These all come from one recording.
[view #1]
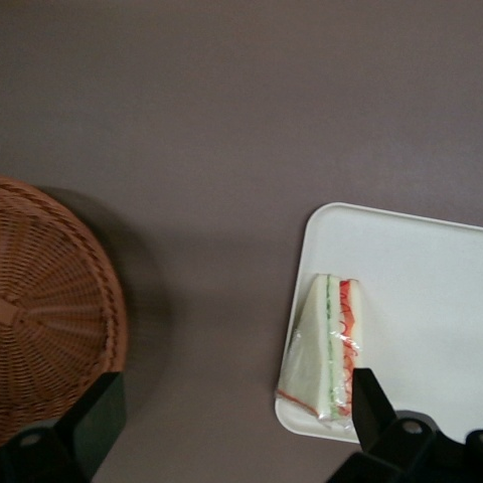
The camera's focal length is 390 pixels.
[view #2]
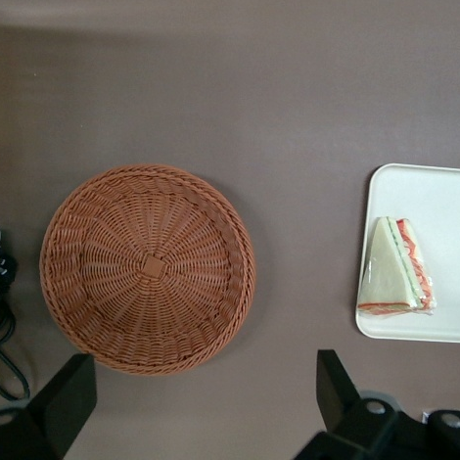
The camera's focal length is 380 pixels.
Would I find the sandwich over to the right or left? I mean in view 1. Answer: right
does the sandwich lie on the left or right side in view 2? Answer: right
